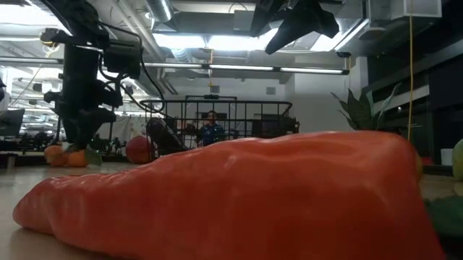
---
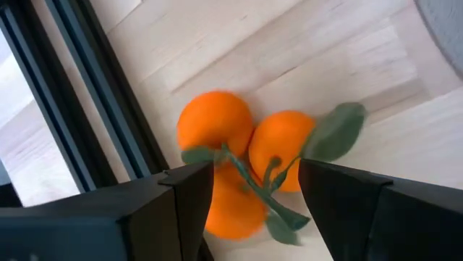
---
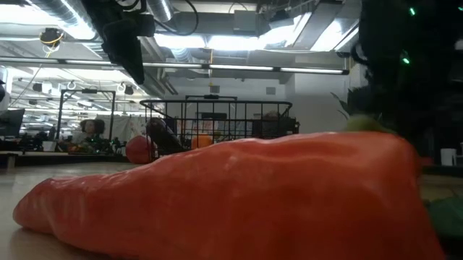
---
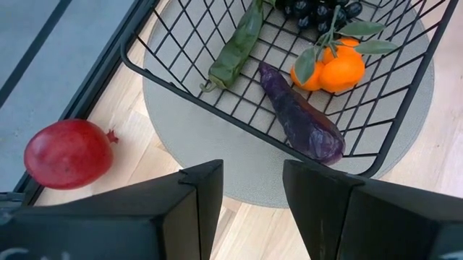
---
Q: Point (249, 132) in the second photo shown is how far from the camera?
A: 142 mm
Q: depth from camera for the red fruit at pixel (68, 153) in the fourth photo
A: 238 mm
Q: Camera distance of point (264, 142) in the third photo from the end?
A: 132 mm
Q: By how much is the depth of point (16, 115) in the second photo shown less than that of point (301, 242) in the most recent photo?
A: 52 mm
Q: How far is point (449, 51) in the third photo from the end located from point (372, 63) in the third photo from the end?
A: 34 mm
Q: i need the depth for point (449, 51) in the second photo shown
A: 114 mm
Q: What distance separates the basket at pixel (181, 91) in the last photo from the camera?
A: 188 mm
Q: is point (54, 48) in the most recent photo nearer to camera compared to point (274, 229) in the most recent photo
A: No
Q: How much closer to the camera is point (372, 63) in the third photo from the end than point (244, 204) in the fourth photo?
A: 156 mm
